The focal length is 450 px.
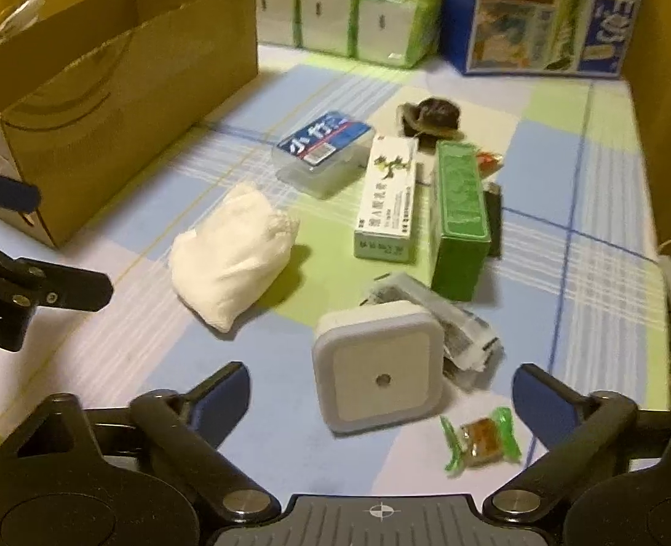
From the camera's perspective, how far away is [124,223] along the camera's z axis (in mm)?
369

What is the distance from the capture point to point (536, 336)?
29.3 cm

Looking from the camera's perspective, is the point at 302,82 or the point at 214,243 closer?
the point at 214,243

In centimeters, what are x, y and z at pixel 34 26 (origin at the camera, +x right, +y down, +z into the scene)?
(-36.9, -28.5, 40.6)

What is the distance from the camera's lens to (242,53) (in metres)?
0.50

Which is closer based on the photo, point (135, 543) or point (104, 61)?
point (135, 543)

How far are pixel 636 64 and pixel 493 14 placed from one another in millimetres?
321

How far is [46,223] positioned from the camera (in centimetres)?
32.3

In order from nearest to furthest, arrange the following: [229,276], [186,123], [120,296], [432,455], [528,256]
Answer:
[432,455]
[229,276]
[120,296]
[528,256]
[186,123]

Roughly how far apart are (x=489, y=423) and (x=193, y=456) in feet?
0.66

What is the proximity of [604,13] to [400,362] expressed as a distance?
0.60 m

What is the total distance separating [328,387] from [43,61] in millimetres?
525

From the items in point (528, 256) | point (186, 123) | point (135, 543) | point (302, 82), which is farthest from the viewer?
point (302, 82)

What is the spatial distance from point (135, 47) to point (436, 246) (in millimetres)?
305

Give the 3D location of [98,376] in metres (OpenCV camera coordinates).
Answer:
(-0.157, 0.068, 0.269)

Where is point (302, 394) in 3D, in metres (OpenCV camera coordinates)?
(-0.020, 0.072, 0.267)

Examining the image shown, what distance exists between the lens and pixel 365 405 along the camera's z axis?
0.24 m

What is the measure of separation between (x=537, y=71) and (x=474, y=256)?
0.44 metres

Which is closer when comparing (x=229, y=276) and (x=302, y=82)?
(x=229, y=276)

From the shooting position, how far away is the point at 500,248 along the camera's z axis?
1.129 feet

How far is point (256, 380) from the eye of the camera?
0.27 metres

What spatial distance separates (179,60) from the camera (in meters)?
0.40

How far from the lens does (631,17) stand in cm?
50.2
